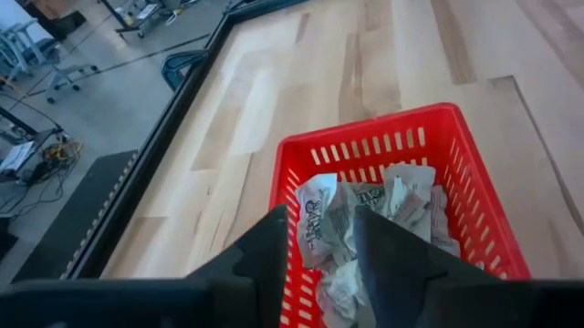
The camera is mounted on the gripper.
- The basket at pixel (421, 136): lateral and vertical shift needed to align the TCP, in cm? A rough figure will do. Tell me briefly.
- Shift it 7 cm to the right and 1 cm up.
